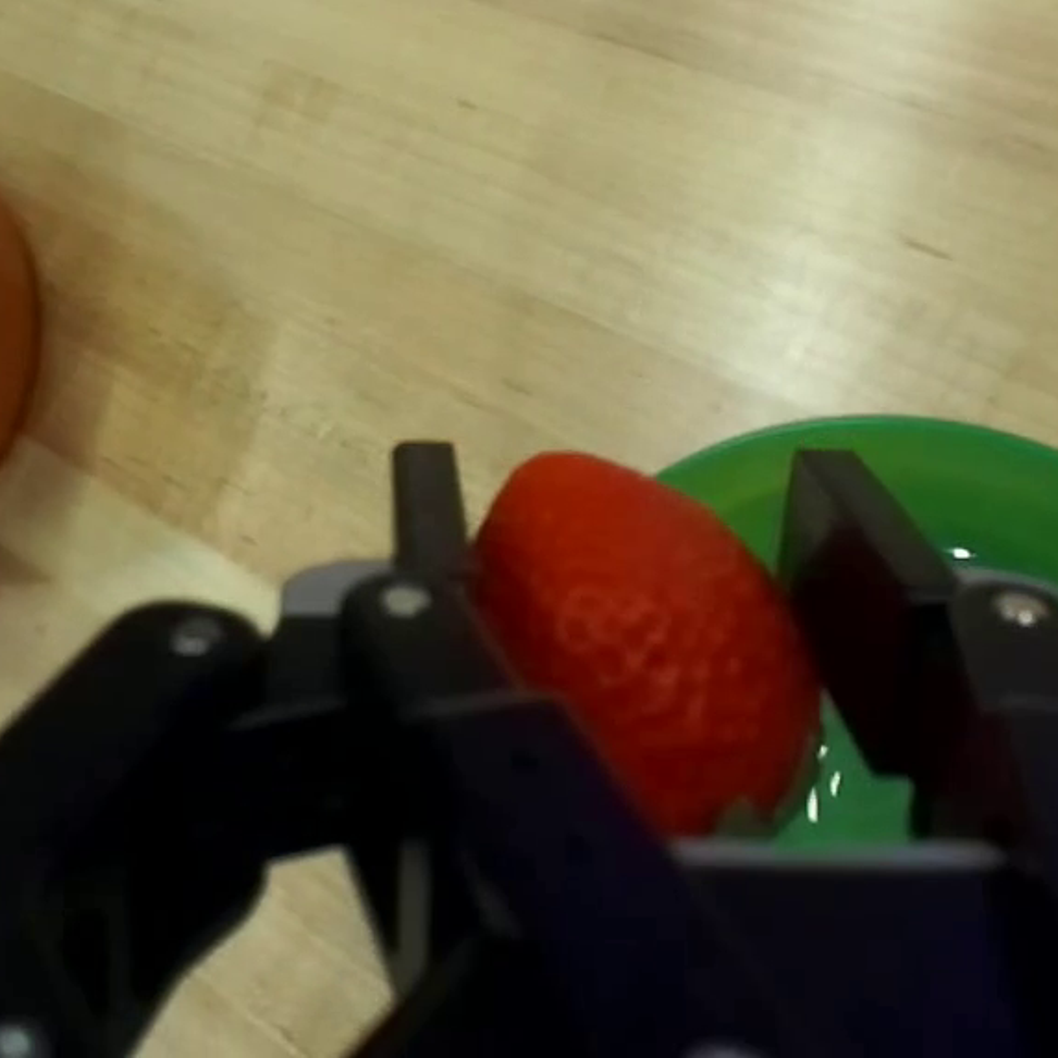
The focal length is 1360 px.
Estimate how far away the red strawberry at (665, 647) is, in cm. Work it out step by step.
Real size ~ 4.7 cm
Edge pixels: (513, 478), (789, 784)
Size in pixels = sqrt((789 - 513)**2 + (784 - 478)**2) = 412 px
Distance = focal length * real size / size in pixels = 1360 * 4.7 / 412 = 15.5 cm
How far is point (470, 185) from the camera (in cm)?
28.1
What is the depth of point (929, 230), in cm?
24.0
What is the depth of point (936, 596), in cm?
12.9
